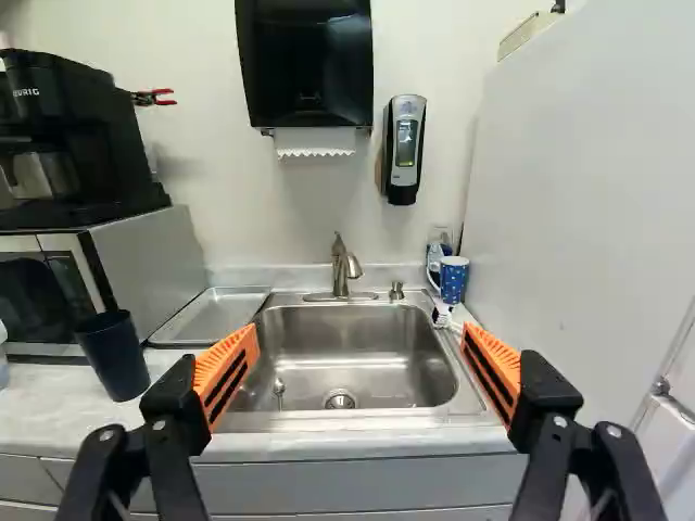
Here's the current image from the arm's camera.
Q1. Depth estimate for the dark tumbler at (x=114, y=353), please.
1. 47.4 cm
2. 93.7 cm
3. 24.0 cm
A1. 1.

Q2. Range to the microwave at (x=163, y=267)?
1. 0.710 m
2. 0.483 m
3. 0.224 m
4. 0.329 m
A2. 1.

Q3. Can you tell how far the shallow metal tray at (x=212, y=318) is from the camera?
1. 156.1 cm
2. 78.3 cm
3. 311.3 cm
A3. 2.

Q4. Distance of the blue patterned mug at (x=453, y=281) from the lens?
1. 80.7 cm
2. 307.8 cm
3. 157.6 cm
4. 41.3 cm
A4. 1.

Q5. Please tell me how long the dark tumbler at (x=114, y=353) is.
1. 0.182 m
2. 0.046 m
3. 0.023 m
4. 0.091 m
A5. 1.

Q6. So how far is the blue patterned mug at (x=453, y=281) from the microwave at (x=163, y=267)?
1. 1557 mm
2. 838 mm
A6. 2.

